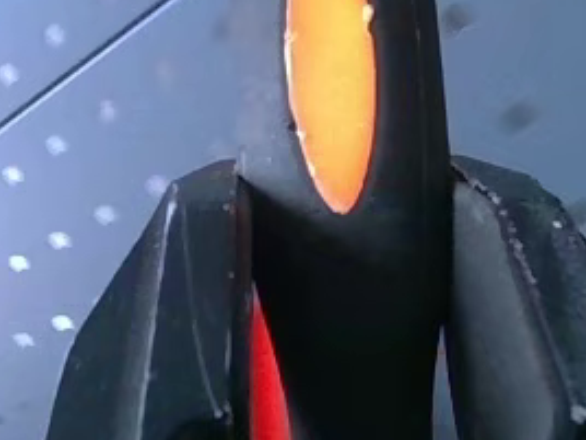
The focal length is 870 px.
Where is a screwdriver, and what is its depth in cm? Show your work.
Position in the image: (331, 154)
Edges: (252, 208), (451, 196)
Apparent size = sqrt((451 - 252)^2 + (208 - 196)^2) = 199 px
True size ≈ 2.0 cm
Distance = focal length * true size / apparent size = 870 * 2.0 / 199 = 8.7 cm
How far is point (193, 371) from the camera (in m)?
0.067
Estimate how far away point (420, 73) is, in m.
0.090
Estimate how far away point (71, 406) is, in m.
0.067
